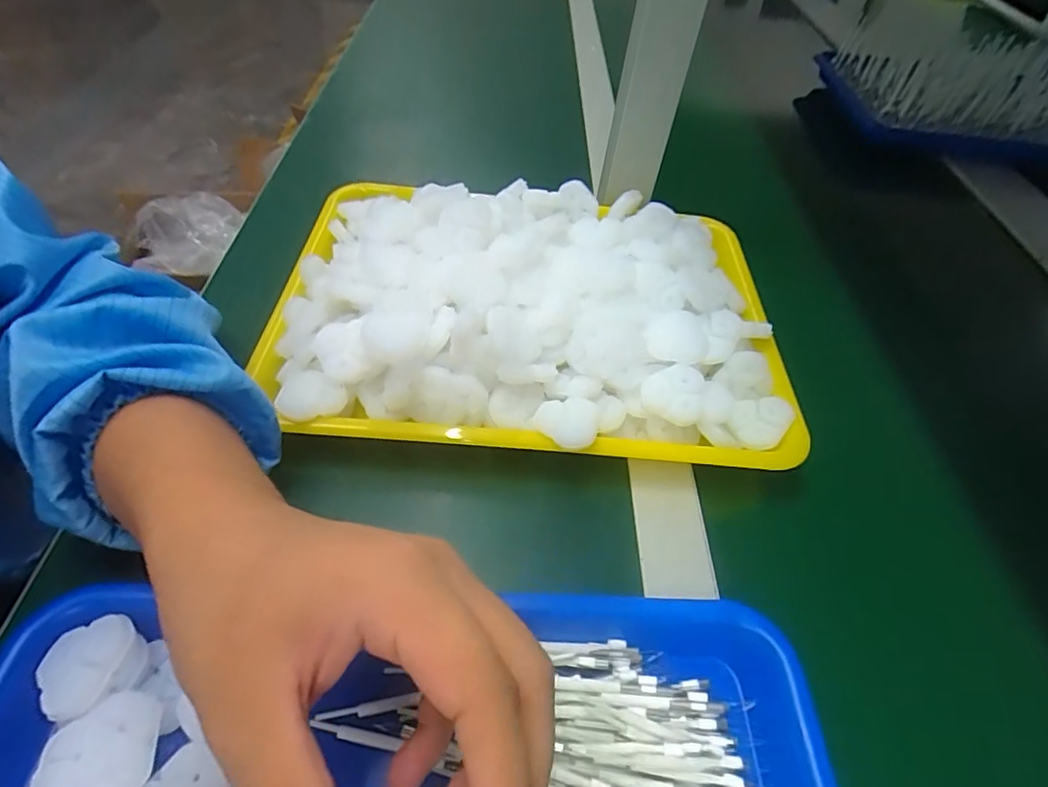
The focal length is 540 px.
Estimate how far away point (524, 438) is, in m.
0.340
